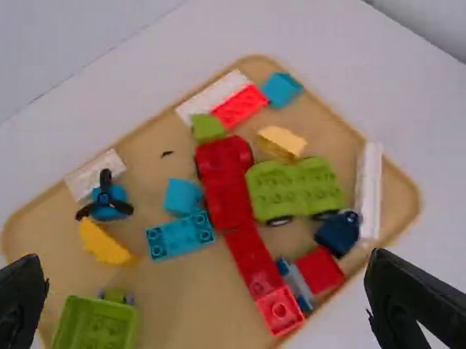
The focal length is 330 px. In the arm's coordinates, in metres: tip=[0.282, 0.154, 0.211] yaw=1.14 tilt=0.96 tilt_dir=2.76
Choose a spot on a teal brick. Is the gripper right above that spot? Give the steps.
Teal brick: at (180, 237)
Where the gripper would land: (221, 309)
Offset right in the picture: about -0.038 m
Offset up in the picture: about 0.063 m
Picture right, in the arm's axes = (cos(yaw), sin(yaw)) = (cos(1.14), sin(1.14)) = (0.418, 0.909)
Picture up, in the arm's axes = (-sin(yaw), cos(yaw)) = (-0.909, 0.418)
Move = offset right * picture right + offset up * picture up = -0.038 * (0.418, 0.909) + 0.063 * (-0.909, 0.418) = (-0.073, -0.008) m
New position = tip + move = (0.282, 0.154) + (-0.073, -0.008) = (0.209, 0.146) m
Length of the move = sqrt((-0.073)^2 + (-0.008)^2) = 0.073 m
Lined up (within 0.02 m)? 0.073 >= 0.02, so no
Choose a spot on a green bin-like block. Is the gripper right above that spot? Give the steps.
Green bin-like block: at (94, 324)
Where the gripper would land: (221, 309)
Offset right in the picture: about -0.113 m
Offset up in the picture: about -0.012 m
Picture right, in the arm's axes = (cos(yaw), sin(yaw)) = (cos(1.14), sin(1.14)) = (0.418, 0.909)
Picture up, in the arm's axes = (-sin(yaw), cos(yaw)) = (-0.909, 0.418)
Move = offset right * picture right + offset up * picture up = -0.113 * (0.418, 0.909) + (-0.012) * (-0.909, 0.418) = (-0.036, -0.108) m
New position = tip + move = (0.282, 0.154) + (-0.036, -0.108) = (0.246, 0.046) m
Length of the move = sqrt((-0.036)^2 + (-0.108)^2) = 0.114 m
Lined up (within 0.02 m)? 0.114 >= 0.02, so no
